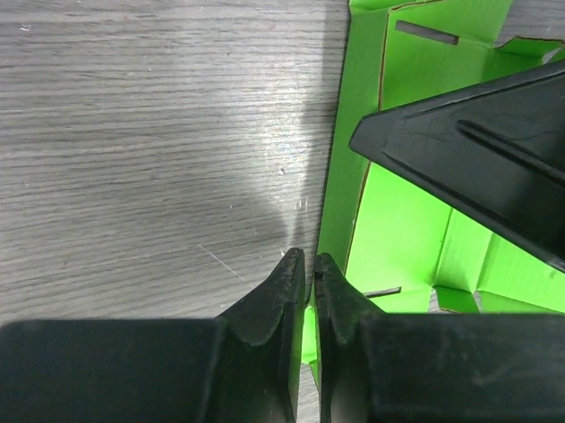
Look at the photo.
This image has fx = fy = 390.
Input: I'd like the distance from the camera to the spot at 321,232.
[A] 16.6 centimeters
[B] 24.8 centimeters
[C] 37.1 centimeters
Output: [A] 16.6 centimeters
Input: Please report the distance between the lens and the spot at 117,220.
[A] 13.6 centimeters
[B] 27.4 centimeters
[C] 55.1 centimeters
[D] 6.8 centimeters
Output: [A] 13.6 centimeters
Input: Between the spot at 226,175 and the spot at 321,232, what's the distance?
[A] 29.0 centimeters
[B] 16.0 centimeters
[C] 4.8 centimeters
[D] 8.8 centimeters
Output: [C] 4.8 centimeters
